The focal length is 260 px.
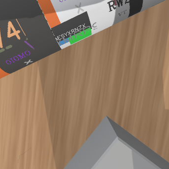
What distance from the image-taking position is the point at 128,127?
10.5cm

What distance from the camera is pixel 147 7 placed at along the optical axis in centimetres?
8.0

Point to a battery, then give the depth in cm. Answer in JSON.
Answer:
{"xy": [41, 8], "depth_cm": 6.7}

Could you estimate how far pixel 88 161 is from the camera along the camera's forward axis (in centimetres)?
8.4

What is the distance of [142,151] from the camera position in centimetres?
8.5
